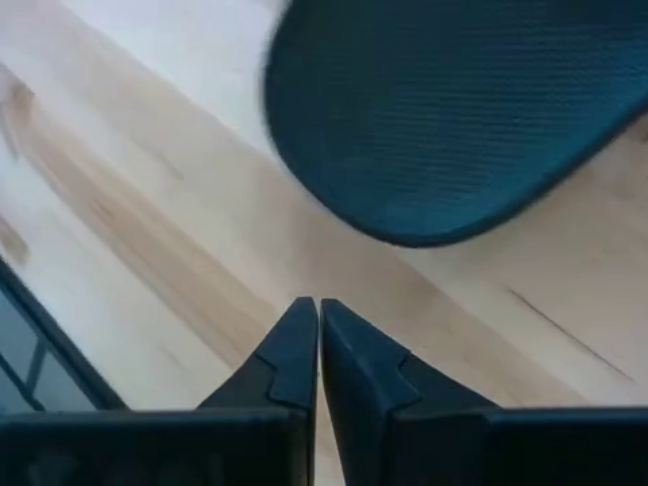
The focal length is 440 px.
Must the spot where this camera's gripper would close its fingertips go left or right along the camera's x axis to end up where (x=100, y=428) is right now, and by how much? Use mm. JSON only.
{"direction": "left", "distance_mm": 18}

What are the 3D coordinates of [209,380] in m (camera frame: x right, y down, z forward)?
(-0.047, 0.056, 0.176)

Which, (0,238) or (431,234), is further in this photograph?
(0,238)

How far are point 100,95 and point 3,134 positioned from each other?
80mm

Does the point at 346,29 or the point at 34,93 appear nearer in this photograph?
the point at 346,29

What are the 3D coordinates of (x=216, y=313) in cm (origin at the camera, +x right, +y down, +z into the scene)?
(-4.2, 2.7, 16.9)

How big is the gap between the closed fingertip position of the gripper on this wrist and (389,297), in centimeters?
3.3

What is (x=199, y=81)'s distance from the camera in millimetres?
154

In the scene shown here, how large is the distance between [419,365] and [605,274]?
67 millimetres

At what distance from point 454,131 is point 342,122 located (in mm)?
30

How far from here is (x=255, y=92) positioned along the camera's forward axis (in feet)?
0.475

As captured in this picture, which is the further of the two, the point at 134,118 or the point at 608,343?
the point at 134,118

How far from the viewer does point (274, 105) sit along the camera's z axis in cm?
13.2

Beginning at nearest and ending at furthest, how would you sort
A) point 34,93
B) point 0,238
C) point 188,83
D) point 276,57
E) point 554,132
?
point 554,132 → point 276,57 → point 188,83 → point 34,93 → point 0,238

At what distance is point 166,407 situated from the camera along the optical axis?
0.191 m

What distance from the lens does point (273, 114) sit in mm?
133

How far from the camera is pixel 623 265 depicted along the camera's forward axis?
111mm

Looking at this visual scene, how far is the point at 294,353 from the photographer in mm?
75

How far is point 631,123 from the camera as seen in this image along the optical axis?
4.07 inches

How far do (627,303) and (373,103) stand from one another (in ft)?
0.261

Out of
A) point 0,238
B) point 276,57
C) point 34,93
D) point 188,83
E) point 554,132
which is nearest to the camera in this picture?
point 554,132

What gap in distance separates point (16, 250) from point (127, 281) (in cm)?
8.8

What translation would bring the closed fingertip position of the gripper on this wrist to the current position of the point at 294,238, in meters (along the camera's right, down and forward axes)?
(-0.011, -0.020, 0.038)

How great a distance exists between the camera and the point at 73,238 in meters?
0.200

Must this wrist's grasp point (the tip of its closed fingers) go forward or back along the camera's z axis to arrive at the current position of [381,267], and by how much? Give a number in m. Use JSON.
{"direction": "forward", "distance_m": 0.027}

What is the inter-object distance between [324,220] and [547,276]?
0.064m

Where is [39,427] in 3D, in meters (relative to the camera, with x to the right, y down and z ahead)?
(-0.022, 0.015, 0.033)
